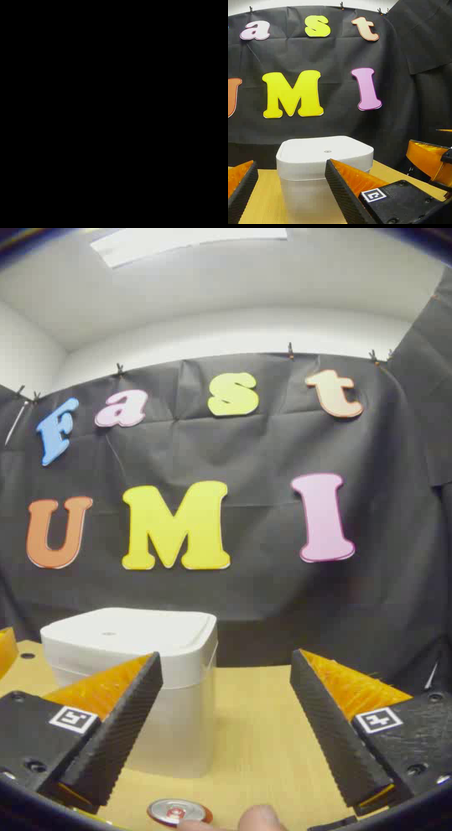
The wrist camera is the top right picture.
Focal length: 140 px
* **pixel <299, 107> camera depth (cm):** 79.8
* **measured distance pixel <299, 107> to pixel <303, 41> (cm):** 52.2
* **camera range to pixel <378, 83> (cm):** 91.2
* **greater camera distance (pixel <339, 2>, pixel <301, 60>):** pixel <339, 2>
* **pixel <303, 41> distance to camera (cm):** 84.1
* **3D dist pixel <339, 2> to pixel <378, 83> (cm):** 102.6
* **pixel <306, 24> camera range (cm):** 86.0
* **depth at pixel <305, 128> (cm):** 79.2
